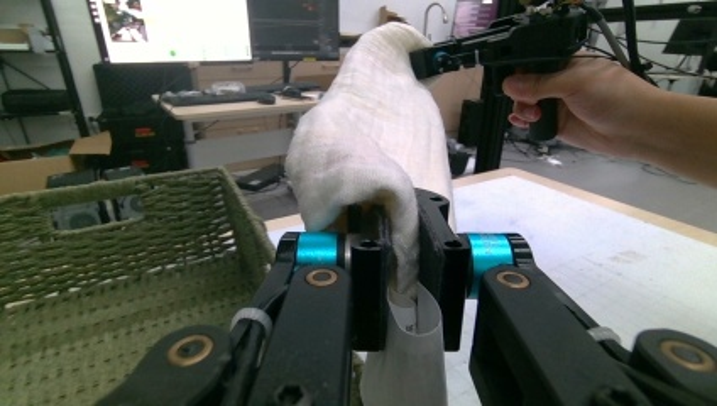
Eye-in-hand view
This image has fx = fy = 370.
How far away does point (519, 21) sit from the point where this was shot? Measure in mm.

291 millimeters

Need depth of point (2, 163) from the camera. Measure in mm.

1936 millimeters

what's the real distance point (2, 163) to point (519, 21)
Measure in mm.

2606 millimeters

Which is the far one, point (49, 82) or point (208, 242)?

point (49, 82)

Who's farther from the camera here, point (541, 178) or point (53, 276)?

point (541, 178)

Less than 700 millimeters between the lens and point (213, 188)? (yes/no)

yes

